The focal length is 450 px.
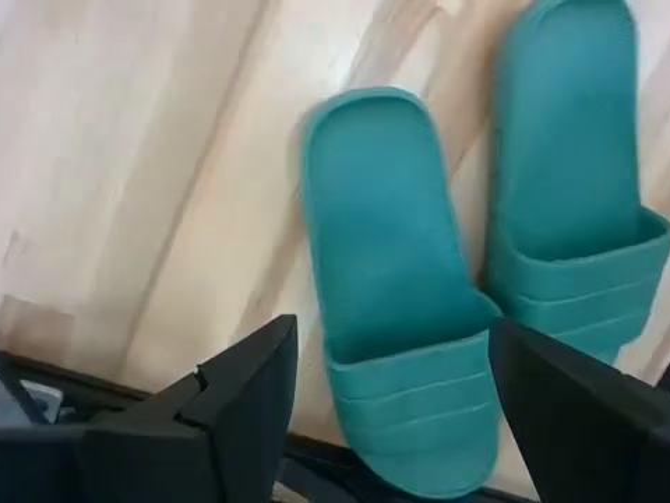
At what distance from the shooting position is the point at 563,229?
0.896 feet

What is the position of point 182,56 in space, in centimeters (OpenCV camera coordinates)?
(-8.1, -10.3, 24.2)

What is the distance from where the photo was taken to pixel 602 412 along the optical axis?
2.50 inches

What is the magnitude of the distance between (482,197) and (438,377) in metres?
0.117

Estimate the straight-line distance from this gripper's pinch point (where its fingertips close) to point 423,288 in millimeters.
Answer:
165

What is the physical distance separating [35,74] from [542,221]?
28.9cm

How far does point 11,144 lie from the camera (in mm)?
241

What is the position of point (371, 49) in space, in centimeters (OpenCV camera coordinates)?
(2.1, -11.4, 25.5)

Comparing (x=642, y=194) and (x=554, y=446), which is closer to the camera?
(x=554, y=446)

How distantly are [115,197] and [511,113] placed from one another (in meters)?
0.226

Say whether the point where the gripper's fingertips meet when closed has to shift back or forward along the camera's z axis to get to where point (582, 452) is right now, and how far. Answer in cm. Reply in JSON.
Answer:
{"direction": "back", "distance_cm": 4.0}

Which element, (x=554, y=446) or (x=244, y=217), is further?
(x=244, y=217)

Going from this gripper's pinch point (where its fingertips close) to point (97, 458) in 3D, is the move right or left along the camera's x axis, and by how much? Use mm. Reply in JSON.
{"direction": "left", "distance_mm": 34}

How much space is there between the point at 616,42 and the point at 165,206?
270 mm

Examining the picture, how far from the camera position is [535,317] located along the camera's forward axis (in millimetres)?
252

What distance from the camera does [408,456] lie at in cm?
26.8

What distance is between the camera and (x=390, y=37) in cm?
25.5

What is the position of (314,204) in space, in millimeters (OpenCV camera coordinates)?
(-11, -26, 249)

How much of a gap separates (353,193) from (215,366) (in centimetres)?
18.3

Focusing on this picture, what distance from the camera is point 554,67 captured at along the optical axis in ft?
0.801

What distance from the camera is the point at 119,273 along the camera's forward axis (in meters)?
0.266

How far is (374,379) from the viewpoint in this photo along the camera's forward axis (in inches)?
9.49

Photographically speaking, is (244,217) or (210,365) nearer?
(210,365)

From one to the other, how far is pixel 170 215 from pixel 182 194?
0.014 meters

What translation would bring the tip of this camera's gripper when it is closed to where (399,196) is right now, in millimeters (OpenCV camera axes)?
(22, -51, 146)
